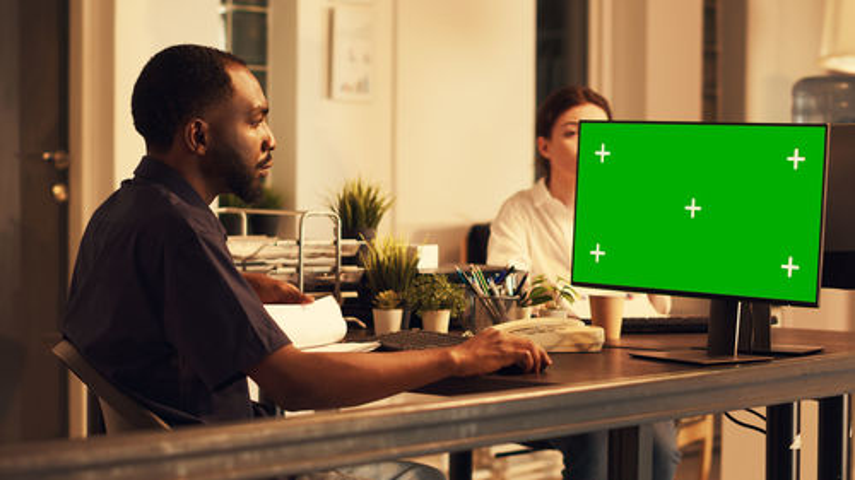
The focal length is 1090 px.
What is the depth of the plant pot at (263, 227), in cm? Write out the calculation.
Opposite edges: (248, 225), (279, 225)
Actual span ≈ 12.4 cm
Span in the image = 279 − 248 = 31 px
Depth = focal length × actual span / span in the image = 1090 × 12.4 / 31 = 436.0 cm
